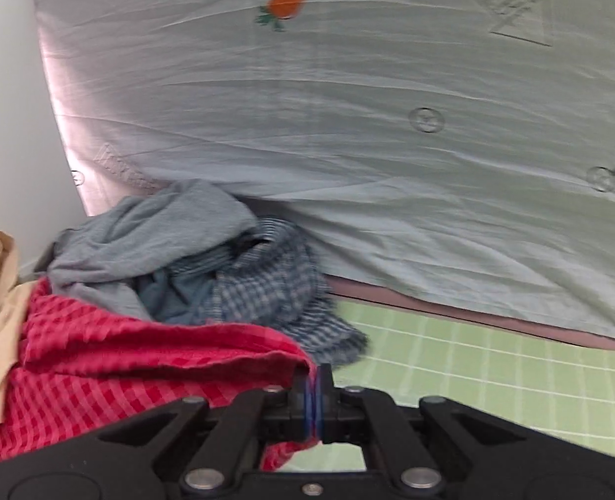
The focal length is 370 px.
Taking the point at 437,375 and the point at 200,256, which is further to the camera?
the point at 200,256

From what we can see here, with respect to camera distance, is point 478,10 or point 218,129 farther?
point 218,129

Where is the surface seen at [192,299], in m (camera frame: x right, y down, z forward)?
(-0.117, 0.049, 0.359)

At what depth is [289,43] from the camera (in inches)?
12.83

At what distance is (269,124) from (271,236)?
126 millimetres

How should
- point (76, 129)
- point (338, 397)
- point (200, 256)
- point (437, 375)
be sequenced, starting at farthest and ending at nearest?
point (76, 129) → point (200, 256) → point (437, 375) → point (338, 397)

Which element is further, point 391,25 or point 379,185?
point 379,185

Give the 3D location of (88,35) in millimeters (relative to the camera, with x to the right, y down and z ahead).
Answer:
(-297, -299, 373)

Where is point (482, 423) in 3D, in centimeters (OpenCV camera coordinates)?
(4.0, 3.9, 7.0)

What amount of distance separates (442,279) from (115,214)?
0.391 meters

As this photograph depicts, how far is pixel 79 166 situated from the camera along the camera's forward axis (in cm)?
50.0

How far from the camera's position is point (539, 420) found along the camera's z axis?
0.862 ft

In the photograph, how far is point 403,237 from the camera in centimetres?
40.7

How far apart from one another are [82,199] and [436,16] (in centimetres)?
54.8

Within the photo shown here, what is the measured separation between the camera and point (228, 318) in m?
0.359

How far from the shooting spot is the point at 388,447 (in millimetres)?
62

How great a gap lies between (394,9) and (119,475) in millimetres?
352

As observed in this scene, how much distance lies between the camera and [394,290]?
425 millimetres

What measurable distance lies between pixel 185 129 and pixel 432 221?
0.320m

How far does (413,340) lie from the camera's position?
37.5 centimetres

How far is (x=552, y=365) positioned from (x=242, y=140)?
43.2 cm

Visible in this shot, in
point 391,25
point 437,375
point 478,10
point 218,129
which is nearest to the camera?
point 478,10

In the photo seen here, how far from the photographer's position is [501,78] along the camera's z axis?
27.1cm
